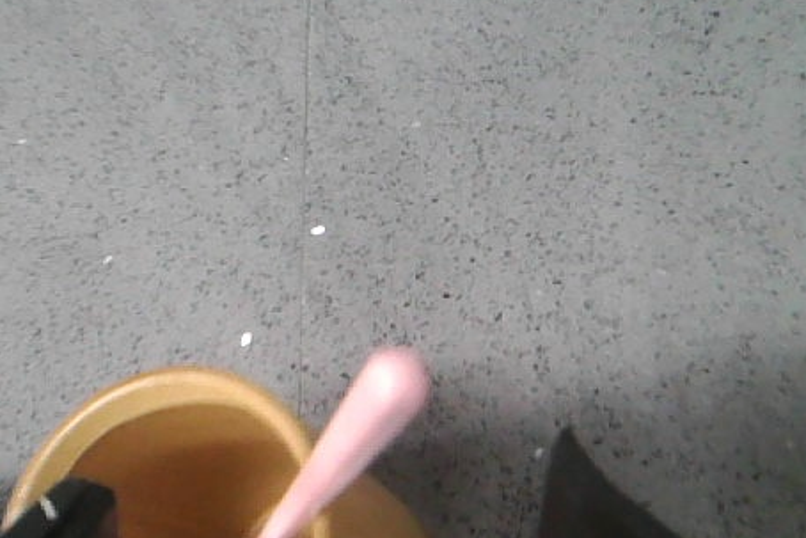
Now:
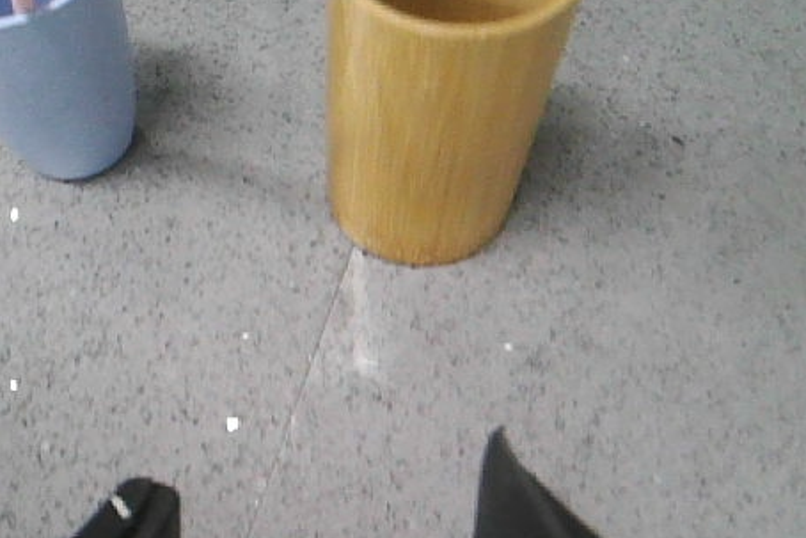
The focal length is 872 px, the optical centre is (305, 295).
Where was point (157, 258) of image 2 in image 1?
out of view
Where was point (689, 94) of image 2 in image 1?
[635, 321]
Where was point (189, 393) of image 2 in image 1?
out of view
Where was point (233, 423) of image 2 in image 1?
out of view
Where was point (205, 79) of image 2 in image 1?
hidden
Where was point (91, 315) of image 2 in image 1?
out of view
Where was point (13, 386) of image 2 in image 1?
out of view
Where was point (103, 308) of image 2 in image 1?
out of view
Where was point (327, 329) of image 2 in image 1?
out of view
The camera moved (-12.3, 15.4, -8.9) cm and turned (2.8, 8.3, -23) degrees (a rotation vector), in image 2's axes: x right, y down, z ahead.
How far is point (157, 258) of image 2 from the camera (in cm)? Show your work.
Match in image 1: out of view, so can't triangulate
Depth by eye ≈ 37.4 cm
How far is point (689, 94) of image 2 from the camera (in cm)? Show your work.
Match in image 1: (635, 321)
Lens distortion: small
Without the rotation = (635, 321) rotated by (-2.8, -8.3, 23) degrees = (459, 459)
Parallax in y = 459 − 94 = 365 px
Pixels from centre = 459 − 295 = 164 px
Depth = (focal length × move down − pixels from centre × move ahead) ÷ parallax = (872 × 15.4 − 164 × (-8.9)) ÷ 365 = (13428.8 − (-1459.6)) ÷ 365 = 14888.4 ÷ 365 = 40.8 cm
